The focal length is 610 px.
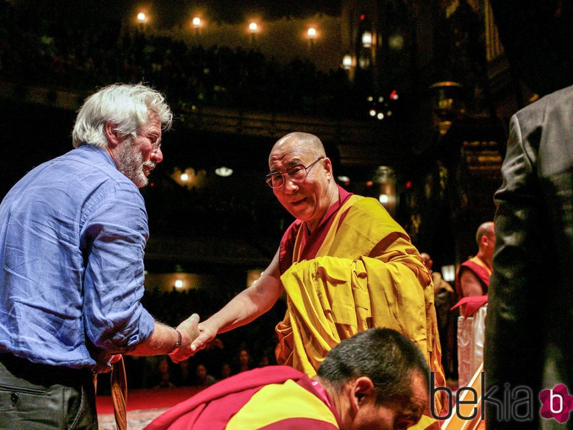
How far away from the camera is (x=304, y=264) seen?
99.7 inches

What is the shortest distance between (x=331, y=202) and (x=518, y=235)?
1.75 meters

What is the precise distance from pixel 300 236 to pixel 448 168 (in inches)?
329

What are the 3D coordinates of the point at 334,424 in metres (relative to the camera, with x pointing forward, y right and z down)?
(1.35, 0.11, 0.46)

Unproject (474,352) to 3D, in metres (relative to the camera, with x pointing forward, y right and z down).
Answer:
(5.50, 1.69, 1.24)

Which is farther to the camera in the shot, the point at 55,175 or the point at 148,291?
the point at 148,291

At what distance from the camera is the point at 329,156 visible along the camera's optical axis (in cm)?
1571

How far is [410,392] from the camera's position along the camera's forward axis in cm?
150

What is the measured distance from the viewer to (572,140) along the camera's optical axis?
3.82 feet

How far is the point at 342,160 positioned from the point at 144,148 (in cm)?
1353

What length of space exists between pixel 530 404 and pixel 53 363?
1.22 meters

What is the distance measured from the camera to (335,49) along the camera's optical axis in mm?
19152

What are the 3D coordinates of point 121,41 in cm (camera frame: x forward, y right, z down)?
(1637, -445, -466)

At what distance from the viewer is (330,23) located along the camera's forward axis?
19.3 m

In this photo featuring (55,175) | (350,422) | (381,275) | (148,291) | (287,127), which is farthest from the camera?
(287,127)

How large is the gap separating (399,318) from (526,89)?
21.6 ft

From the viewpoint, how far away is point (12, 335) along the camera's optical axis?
167 cm

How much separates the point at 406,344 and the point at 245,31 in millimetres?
18623

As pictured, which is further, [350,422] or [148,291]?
[148,291]

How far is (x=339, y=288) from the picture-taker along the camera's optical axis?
242cm

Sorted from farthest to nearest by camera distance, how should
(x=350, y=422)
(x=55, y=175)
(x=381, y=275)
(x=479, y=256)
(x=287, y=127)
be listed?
(x=287, y=127) > (x=479, y=256) > (x=381, y=275) > (x=55, y=175) > (x=350, y=422)

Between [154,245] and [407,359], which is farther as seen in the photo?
[154,245]

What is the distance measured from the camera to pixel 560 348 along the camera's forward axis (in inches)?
45.4
